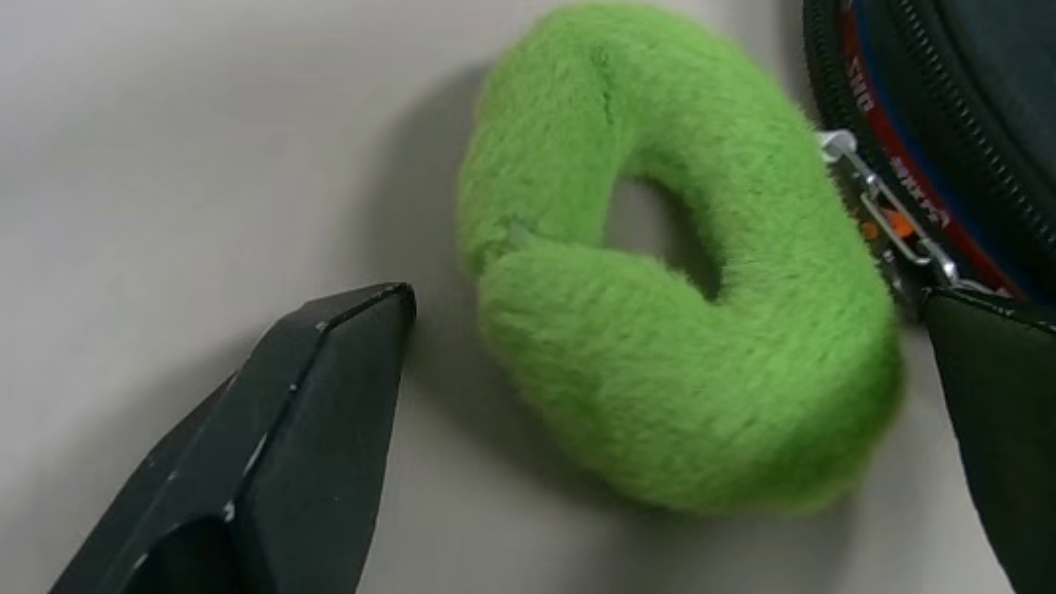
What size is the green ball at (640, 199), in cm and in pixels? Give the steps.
Physical size ≈ 7.3 cm
Edges: (561, 9), (769, 510)
Size in the image = √((769 − 561)² + (510 − 9)²) = 542 px
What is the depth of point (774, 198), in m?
0.10
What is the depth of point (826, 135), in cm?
12.6
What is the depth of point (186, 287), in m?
0.10
